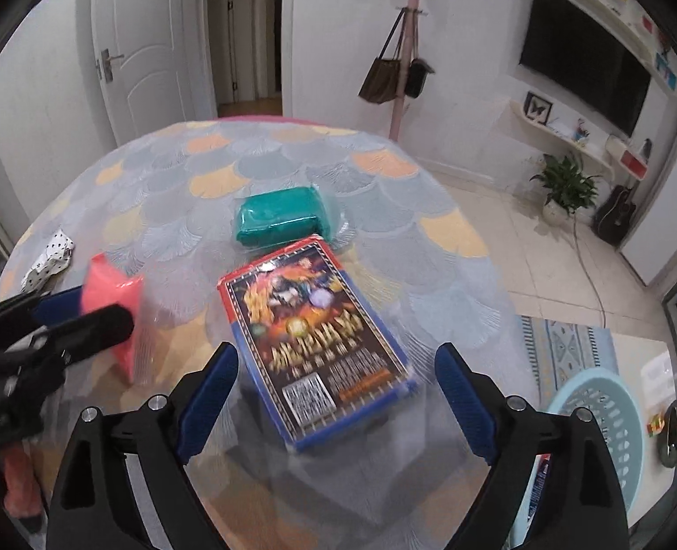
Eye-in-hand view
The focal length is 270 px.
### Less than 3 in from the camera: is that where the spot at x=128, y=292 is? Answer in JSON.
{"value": false}

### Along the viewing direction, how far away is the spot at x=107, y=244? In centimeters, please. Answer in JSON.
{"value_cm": 16.1}

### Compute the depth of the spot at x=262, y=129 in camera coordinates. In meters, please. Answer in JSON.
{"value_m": 0.258}

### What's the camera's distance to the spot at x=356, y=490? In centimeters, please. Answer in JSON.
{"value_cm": 8.3}

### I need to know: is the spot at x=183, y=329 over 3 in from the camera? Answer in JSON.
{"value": true}

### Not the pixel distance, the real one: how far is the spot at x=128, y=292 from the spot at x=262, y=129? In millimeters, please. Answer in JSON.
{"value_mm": 235}

